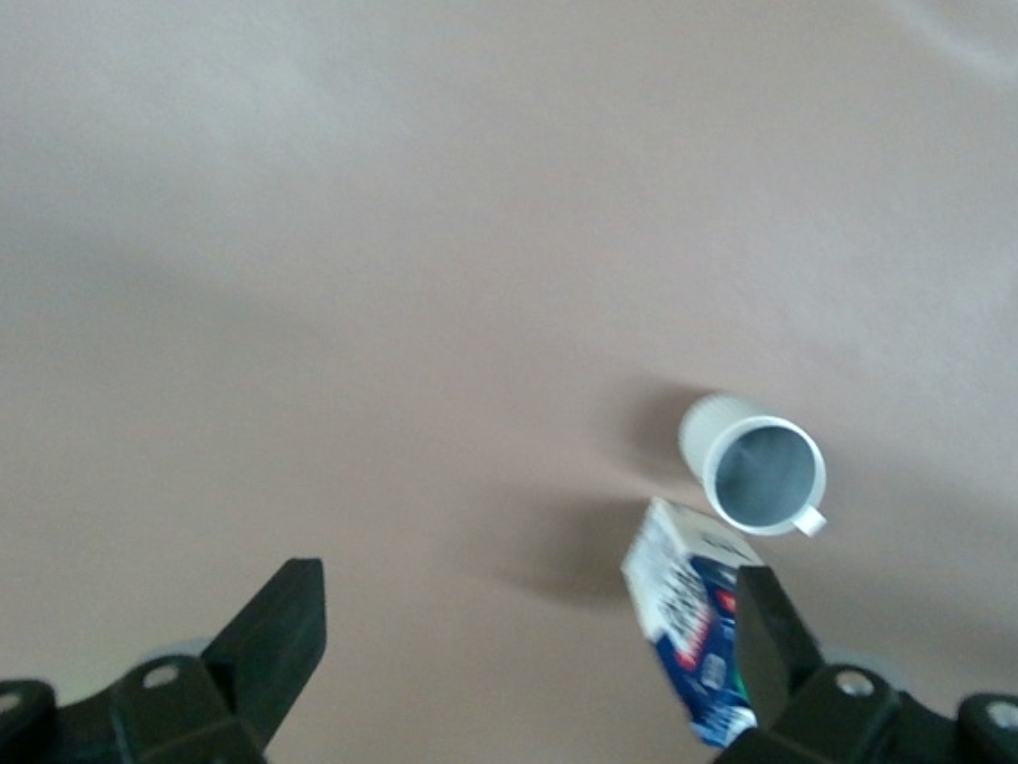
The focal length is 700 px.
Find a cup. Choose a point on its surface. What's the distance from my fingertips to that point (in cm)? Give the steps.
Where the fingertips would meet: at (531, 603), depth ≈ 16.4 cm
Cup: at (759, 467), depth ≈ 57.2 cm
Forward = object depth - fingertip depth = 57.2 - 16.4 = 40.8 cm
Right of the fingertips ≈ 16.2 cm
Down from the fingertips ≈ 4.3 cm
Straight-line distance = √(forward² + right² + down²) = √(40.8² + 16.2² + 4.3²) = 44.1 cm
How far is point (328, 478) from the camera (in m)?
0.563
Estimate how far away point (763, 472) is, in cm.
56.8
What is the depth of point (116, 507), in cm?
55.4
